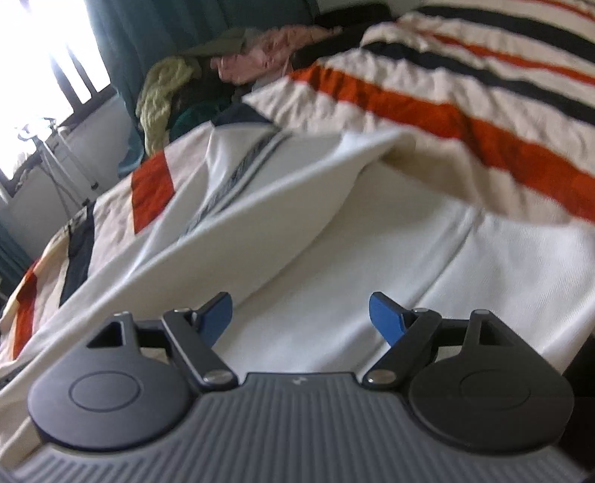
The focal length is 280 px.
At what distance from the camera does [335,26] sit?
1.313 meters

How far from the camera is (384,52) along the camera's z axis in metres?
0.502

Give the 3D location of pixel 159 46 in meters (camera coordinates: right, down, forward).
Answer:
(-0.760, -1.049, 1.113)

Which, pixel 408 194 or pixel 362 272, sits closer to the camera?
pixel 362 272

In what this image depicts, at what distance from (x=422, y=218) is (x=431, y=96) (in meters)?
0.266

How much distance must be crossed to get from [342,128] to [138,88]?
54.42 inches

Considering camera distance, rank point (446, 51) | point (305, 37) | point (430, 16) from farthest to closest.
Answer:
point (305, 37)
point (430, 16)
point (446, 51)

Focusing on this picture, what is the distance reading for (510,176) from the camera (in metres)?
0.214

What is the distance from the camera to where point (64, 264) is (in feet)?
1.448

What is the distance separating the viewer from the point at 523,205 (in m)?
0.190

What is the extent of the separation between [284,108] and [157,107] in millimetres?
922

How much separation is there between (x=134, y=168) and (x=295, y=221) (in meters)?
1.303

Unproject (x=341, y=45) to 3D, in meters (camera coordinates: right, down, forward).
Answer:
(0.179, -0.818, 0.954)

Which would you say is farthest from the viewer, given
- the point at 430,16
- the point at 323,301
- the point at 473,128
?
the point at 430,16

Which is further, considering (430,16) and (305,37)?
(305,37)

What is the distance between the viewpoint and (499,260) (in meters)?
0.156

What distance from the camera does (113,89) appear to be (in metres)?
1.220

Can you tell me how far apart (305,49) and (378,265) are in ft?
3.563

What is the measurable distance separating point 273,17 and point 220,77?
2.514 ft

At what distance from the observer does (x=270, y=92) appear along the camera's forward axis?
0.529 m

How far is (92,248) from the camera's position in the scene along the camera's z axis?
0.423 meters

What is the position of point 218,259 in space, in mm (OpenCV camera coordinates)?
(-65, 15, 225)

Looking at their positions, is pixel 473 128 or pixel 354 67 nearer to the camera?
pixel 473 128
